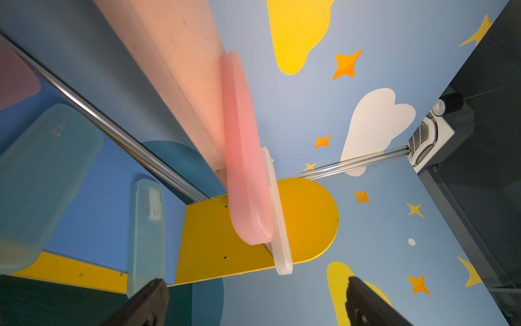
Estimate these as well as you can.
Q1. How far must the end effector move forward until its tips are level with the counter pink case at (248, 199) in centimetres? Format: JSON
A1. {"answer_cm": 4.9}

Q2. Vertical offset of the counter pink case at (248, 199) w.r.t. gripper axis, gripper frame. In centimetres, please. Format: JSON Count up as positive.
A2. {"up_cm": 1.5}

